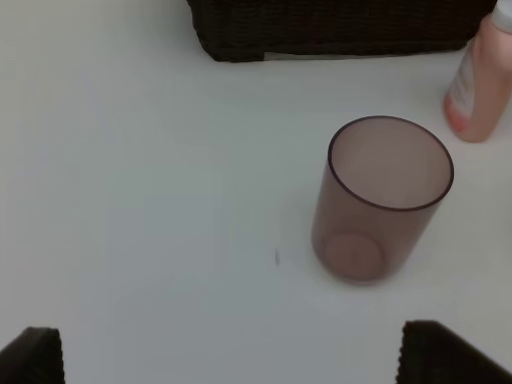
| left/right shift for the pink bottle located at (486, 72) | Right: 190 millimeters |
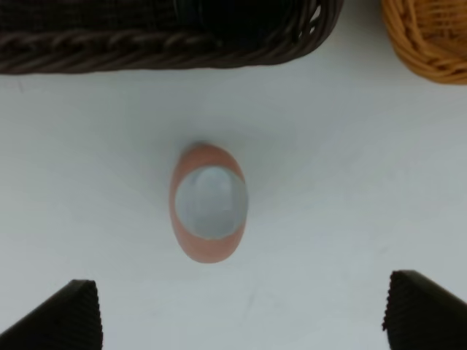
| left/right shift for the bottle located at (208, 202) | Left: 14 millimeters |
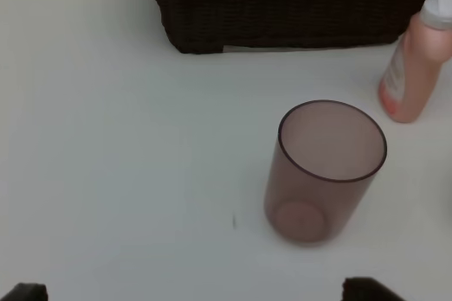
| left/right shift for the pink bottle located at (412, 67) | Right: 189 millimeters |
